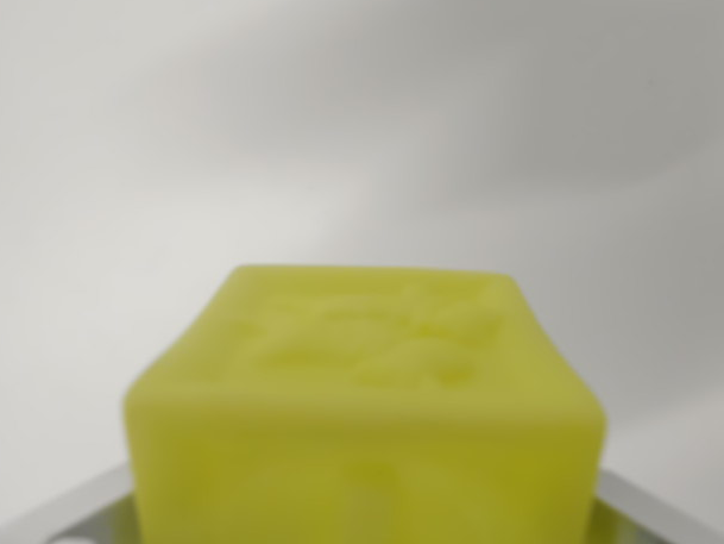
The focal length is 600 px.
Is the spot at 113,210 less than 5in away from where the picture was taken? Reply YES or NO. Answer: NO.
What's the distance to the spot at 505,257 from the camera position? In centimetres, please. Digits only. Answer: 24.3
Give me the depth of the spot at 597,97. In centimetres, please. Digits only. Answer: 22.4
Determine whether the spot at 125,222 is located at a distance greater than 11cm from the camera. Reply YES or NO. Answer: YES.
